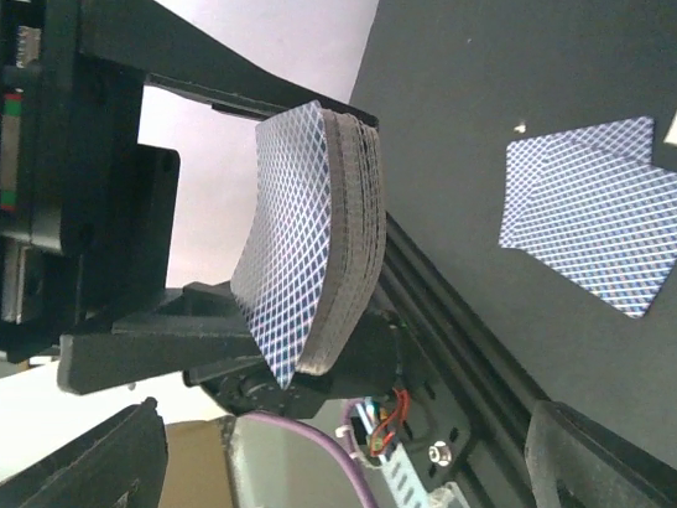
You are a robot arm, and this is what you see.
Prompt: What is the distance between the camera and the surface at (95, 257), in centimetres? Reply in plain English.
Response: The surface at (95, 257) lies at roughly 14.4 cm from the camera.

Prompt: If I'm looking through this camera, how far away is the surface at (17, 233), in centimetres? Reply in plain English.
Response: The z-distance from the camera to the surface at (17, 233) is 12.4 cm.

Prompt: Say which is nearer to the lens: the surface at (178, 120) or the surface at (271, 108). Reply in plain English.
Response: Between the surface at (178, 120) and the surface at (271, 108), the one that comes first in depth is the surface at (271, 108).

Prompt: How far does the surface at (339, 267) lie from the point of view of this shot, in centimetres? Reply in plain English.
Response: The surface at (339, 267) is at a depth of 10.3 cm.

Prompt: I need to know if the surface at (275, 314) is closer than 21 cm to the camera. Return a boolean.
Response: True

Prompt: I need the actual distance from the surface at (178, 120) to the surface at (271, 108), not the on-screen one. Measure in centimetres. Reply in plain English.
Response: Measured in 3D, the distance from the surface at (178, 120) to the surface at (271, 108) is 45.1 cm.

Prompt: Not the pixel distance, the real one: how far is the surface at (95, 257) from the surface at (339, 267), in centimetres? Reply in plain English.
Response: The Euclidean distance from the surface at (95, 257) to the surface at (339, 267) measures 8.4 cm.

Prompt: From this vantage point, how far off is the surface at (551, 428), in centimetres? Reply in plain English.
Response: From the viewpoint of this photo, the surface at (551, 428) is 7.7 cm away.

